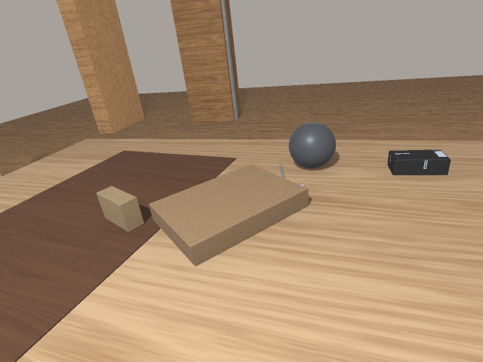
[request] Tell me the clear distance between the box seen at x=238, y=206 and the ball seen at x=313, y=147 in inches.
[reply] 2
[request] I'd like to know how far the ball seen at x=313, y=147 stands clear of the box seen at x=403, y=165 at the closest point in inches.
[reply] 3
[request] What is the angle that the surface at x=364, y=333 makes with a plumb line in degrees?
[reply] 90
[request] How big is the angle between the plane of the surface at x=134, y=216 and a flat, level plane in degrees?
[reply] 90
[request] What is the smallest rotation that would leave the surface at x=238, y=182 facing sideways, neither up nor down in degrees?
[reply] 90
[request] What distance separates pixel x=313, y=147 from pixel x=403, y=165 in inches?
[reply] 5
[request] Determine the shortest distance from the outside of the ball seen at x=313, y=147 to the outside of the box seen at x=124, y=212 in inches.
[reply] 9
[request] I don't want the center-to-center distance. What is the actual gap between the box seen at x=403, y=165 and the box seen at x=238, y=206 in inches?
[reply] 5
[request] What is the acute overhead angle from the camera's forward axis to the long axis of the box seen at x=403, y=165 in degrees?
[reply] 75
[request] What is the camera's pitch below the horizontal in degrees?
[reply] 26
